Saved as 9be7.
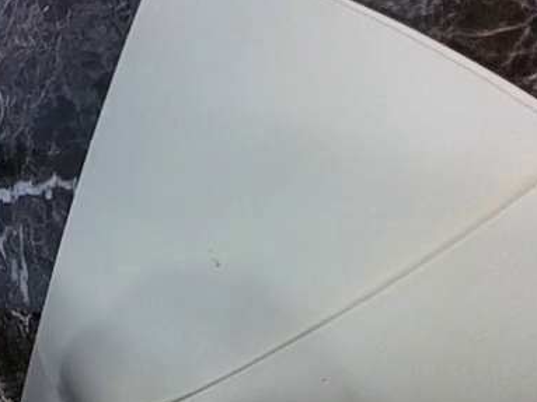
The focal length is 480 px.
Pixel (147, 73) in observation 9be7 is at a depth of 10.3 centimeters.
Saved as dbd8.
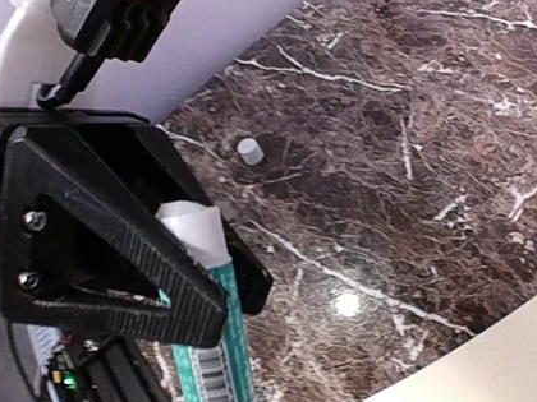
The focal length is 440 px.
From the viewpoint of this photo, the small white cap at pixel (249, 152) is 50.6 centimeters away.
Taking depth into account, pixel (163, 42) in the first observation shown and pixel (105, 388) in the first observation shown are 9.0 centimeters apart.
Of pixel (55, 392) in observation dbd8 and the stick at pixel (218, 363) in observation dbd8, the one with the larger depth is pixel (55, 392) in observation dbd8.
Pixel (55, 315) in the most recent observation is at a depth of 12.1 centimeters.
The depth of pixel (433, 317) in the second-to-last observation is 6.6 centimeters.
